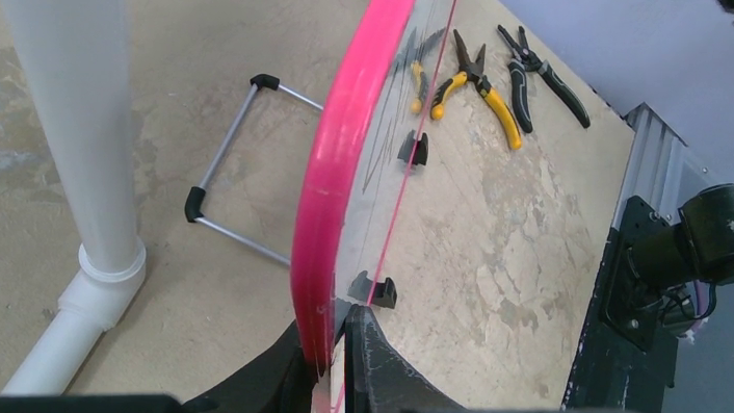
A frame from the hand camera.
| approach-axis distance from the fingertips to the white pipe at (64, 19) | 3 cm |
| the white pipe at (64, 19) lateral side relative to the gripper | Left |
